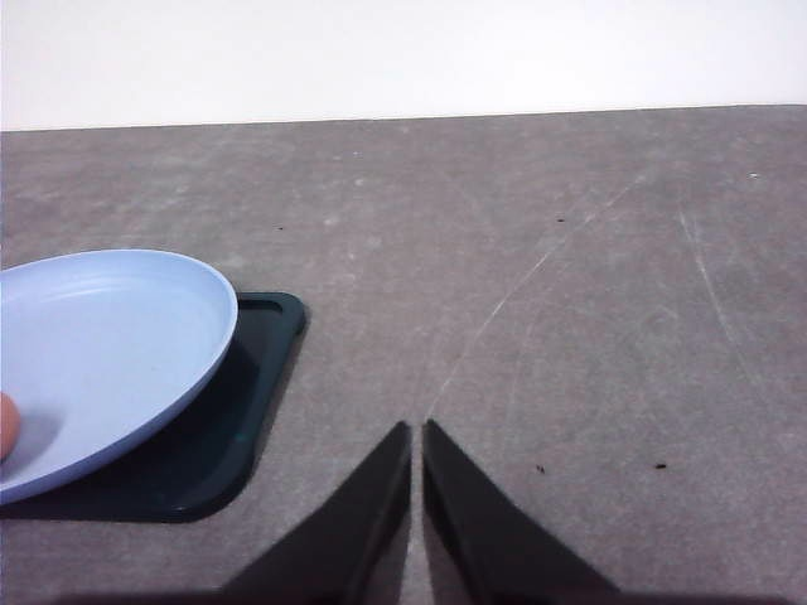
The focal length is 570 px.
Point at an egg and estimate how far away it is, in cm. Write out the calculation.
Location: (6, 430)
Edge pixels: (10, 397), (10, 453)
Span in pixels = 453 - 397 = 56 px
Actual span ≈ 2.5 cm
Depth = focal length × actual span / span in pixels = 570 × 2.5 / 56 = 25.4 cm
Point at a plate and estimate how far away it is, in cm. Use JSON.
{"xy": [114, 340], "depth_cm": 32.9}
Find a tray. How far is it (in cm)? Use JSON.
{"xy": [246, 391], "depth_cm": 29.6}
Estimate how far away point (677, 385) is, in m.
0.30
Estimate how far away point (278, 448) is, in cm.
27.1
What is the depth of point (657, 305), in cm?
35.3
